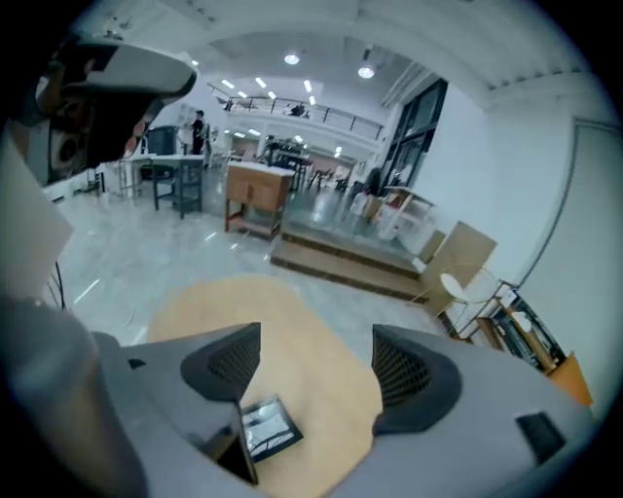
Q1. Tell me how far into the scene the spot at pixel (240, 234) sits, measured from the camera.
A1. 1.61 meters

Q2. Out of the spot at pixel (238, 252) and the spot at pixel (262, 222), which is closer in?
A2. the spot at pixel (238, 252)

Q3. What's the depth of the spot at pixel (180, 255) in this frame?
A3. 1.05 meters

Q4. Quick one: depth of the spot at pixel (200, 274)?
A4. 0.98 meters

